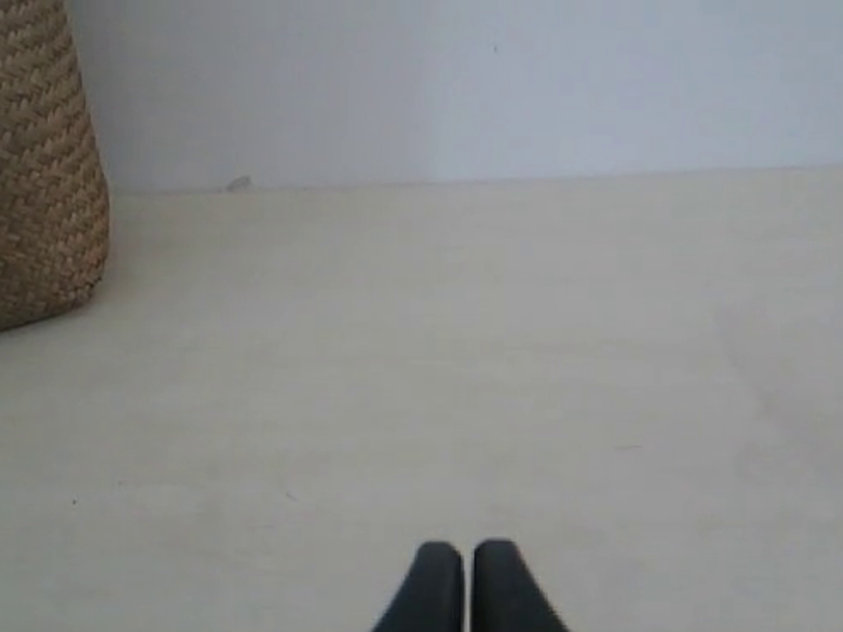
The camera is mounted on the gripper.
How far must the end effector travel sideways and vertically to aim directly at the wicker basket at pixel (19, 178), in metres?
Go 0.246 m to the left and 0.010 m up.
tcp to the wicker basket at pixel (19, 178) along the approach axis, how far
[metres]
Looks like 0.375 m.
